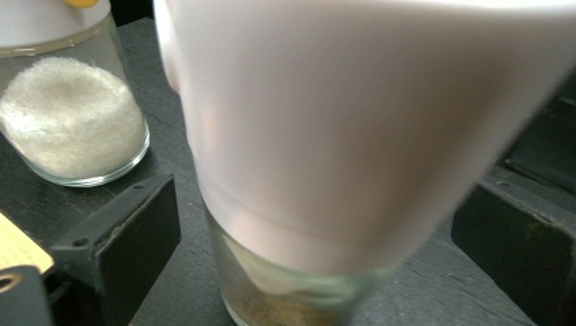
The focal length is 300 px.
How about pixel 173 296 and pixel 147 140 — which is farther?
pixel 147 140

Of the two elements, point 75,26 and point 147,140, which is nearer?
point 75,26

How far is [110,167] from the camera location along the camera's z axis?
0.21m

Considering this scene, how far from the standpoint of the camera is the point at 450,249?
203 mm

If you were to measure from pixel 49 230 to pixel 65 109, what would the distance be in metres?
0.08

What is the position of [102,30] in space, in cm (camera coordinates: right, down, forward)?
(-11.4, -8.1, 18.0)

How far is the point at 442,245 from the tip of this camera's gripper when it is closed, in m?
0.14

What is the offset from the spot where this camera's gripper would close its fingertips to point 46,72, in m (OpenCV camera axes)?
(-0.147, -0.058, 0.056)

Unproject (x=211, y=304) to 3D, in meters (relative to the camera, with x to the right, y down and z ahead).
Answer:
(-0.045, 0.083, 0.172)

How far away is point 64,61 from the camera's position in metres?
0.17

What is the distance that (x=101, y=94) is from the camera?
19.2 centimetres

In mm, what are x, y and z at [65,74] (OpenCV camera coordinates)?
(-132, -53, 174)

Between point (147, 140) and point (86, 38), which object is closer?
point (86, 38)

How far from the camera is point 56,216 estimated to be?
0.658ft

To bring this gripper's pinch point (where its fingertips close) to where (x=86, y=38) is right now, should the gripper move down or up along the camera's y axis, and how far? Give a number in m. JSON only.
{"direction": "up", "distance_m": 0.080}

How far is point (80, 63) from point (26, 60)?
0.081ft

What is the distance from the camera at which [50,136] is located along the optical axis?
186mm

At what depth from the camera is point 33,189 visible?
0.21m

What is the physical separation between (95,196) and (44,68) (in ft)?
0.30

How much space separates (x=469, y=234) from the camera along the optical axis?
0.08m

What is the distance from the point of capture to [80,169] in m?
0.20

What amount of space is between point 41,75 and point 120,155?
6.8 centimetres

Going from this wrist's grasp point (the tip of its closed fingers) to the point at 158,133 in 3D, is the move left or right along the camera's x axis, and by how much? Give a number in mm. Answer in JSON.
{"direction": "left", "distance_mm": 122}

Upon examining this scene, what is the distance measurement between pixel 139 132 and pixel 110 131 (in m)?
0.02
